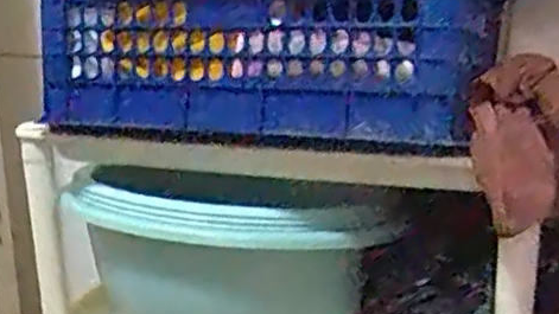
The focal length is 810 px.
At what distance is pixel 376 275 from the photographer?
0.67 meters

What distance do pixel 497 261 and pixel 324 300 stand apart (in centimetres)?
15.6

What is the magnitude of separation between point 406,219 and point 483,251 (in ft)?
0.21

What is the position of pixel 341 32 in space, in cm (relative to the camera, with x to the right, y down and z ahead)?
(4.4, -9.1, 61.4)

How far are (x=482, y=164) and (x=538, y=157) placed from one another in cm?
3.6

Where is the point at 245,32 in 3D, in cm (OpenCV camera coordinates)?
(-2.7, -9.5, 63.3)

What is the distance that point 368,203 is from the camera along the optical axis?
0.66 metres

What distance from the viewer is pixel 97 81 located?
671mm

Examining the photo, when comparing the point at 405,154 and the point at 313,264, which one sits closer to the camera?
the point at 405,154

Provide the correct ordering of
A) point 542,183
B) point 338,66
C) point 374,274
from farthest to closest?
point 374,274, point 338,66, point 542,183

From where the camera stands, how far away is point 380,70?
0.60 metres

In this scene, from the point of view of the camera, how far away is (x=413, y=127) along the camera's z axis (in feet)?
1.96

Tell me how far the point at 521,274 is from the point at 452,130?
118mm

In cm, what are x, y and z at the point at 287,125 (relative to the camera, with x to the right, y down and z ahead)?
(0.6, -2.4, 62.4)

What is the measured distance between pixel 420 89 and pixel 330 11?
0.09m

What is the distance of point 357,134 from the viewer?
0.61 m

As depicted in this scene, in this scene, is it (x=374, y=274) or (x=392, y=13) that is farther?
(x=374, y=274)

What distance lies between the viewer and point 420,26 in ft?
1.95

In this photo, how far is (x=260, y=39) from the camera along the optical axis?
2.061ft

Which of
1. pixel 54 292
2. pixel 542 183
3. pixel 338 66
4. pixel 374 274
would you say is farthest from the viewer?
pixel 54 292

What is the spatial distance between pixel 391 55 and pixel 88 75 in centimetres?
24.9

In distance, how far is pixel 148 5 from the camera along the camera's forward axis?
0.66 m

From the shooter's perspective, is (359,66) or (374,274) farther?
(374,274)
